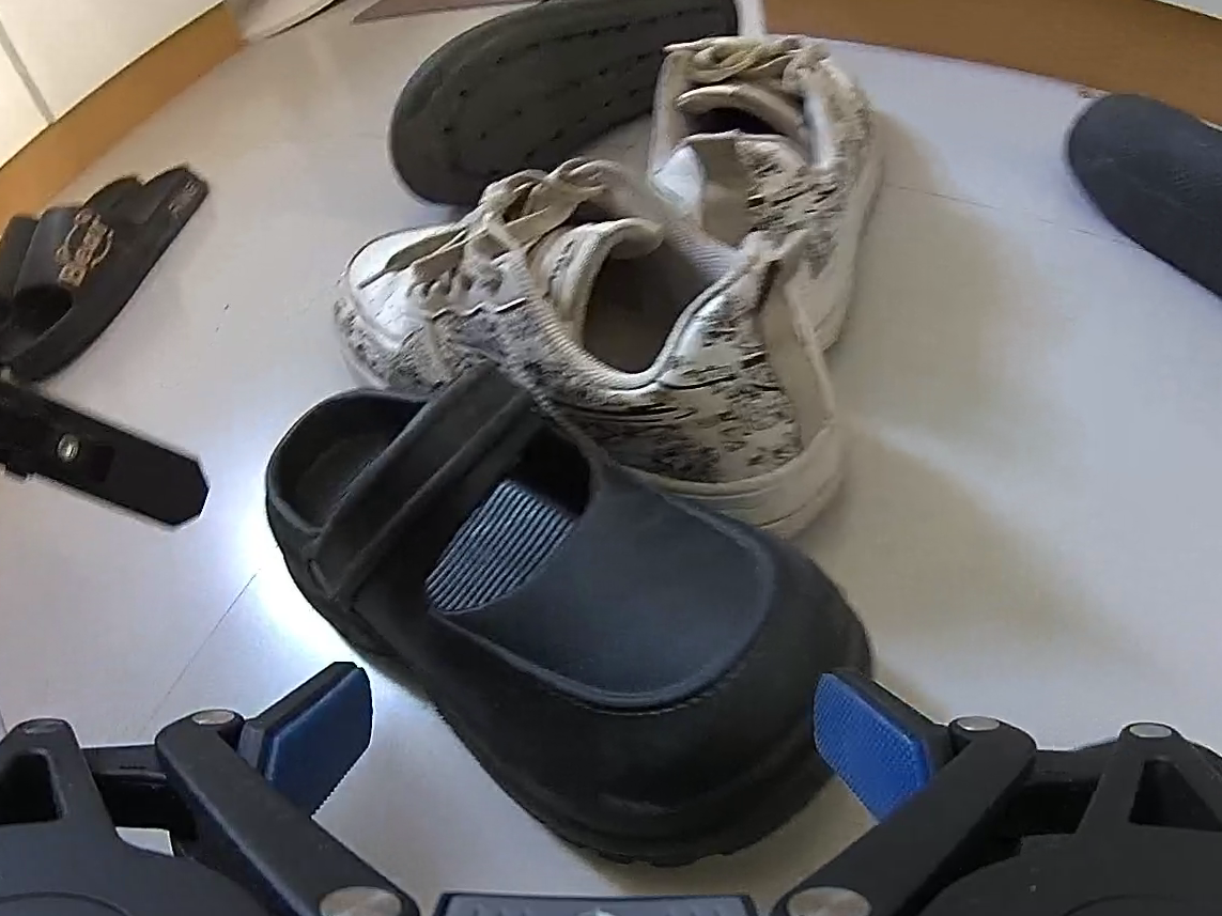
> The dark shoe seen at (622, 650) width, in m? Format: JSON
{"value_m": 0.101}
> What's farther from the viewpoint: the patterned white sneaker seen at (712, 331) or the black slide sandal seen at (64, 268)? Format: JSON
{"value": "black slide sandal"}
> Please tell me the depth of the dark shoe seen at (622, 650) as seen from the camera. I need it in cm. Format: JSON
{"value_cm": 21.2}
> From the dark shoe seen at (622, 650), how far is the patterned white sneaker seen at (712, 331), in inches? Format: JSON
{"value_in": 4.0}
